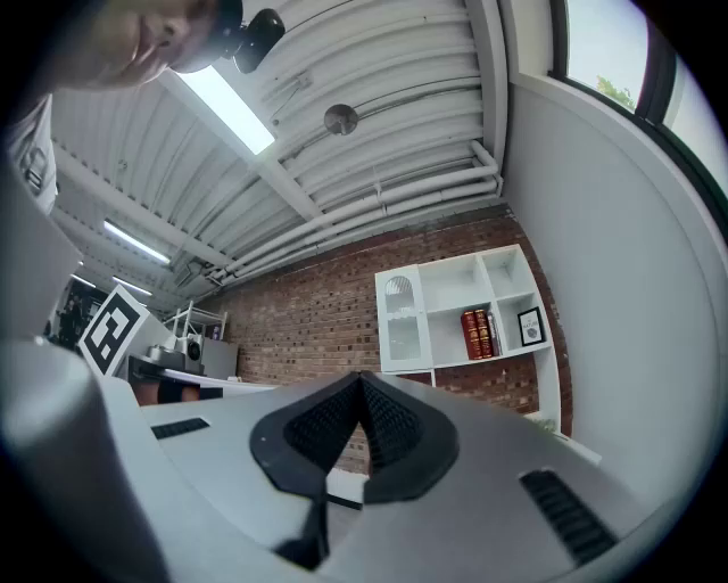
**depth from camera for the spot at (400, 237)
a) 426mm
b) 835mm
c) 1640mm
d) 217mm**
c

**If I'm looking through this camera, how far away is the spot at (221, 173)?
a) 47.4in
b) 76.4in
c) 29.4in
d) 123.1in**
a

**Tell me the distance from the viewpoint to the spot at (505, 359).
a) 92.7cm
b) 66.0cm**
a

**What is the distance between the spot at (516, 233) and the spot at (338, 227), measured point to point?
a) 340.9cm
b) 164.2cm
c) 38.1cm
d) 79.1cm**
b

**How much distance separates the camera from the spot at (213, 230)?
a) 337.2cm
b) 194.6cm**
b

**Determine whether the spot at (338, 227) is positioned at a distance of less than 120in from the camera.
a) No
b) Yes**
b

